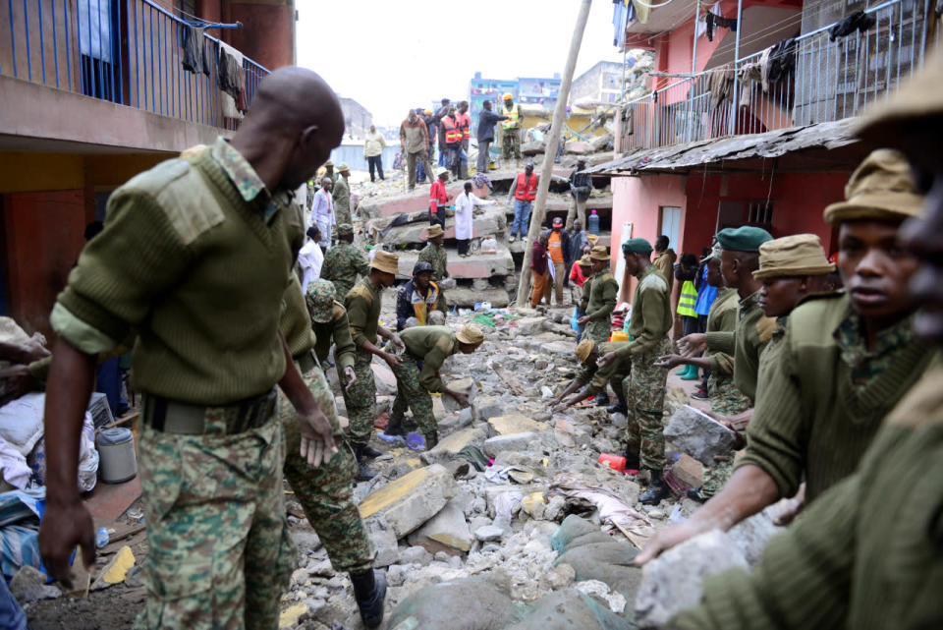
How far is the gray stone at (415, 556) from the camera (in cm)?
421.5
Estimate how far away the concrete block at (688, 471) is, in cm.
552.3
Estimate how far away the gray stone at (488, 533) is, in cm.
444.5
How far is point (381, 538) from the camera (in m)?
4.184
